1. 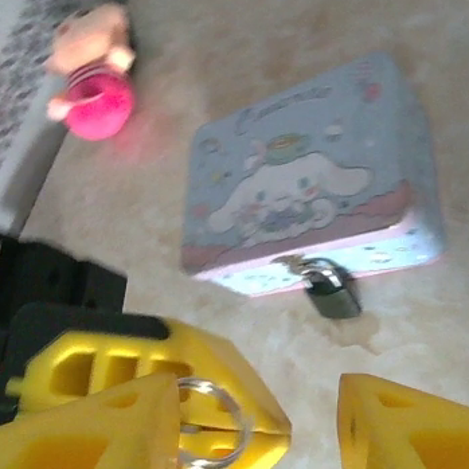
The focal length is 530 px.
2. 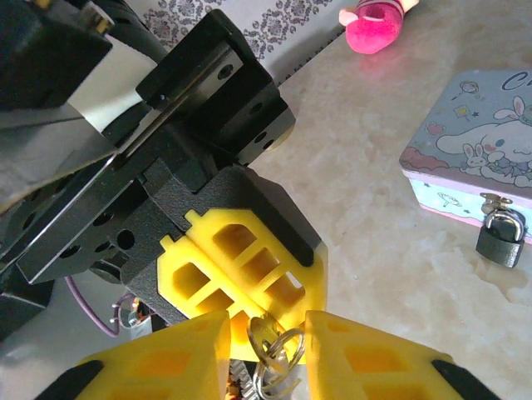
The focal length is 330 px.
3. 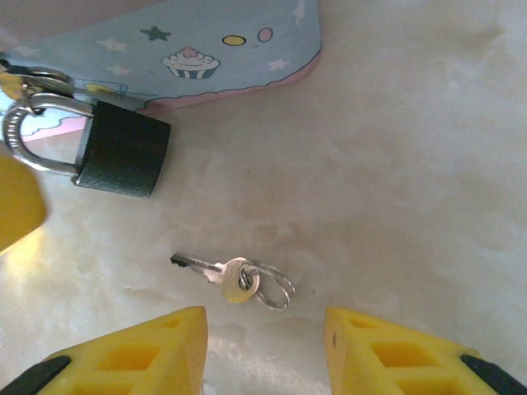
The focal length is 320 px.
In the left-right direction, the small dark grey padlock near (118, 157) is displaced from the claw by 5.5 centimeters to the left.
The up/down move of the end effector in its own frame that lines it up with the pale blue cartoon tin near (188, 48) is 7.1 centimeters up.
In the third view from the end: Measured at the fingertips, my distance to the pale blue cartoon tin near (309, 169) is 25.8 centimeters.
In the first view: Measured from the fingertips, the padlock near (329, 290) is 26.6 centimeters away.
